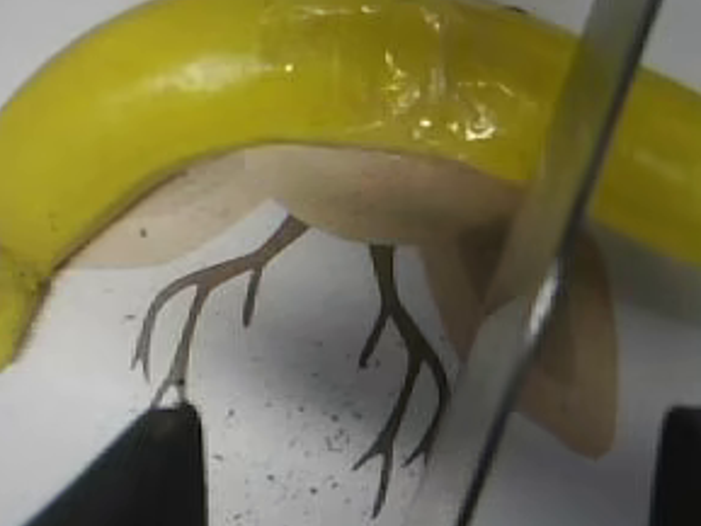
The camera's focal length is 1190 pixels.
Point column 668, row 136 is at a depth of 22.6 centimeters.
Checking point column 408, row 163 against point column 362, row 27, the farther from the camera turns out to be point column 408, row 163.
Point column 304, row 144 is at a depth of 23.4 centimeters.
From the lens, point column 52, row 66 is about 23.3 centimeters away.
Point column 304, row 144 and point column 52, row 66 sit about 5.1 centimeters from each other.
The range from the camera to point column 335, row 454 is 26.5 centimeters.
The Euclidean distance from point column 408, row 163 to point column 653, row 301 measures 6.2 centimeters.
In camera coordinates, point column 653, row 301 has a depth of 26.1 centimeters.
